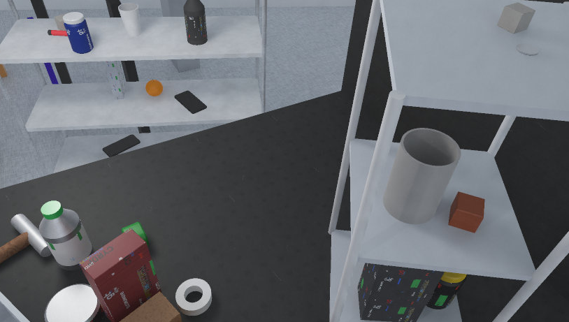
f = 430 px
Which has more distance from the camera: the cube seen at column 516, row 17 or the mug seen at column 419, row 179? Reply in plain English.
The more distant is the mug.

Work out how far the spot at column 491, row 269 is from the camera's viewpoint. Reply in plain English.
Depth: 0.523 m.

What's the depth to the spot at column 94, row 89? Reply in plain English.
About 1.755 m from the camera.

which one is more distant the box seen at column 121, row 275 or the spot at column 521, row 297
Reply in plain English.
The box seen at column 121, row 275 sits farther back.

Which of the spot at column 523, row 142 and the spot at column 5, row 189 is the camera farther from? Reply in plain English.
I think the spot at column 5, row 189.

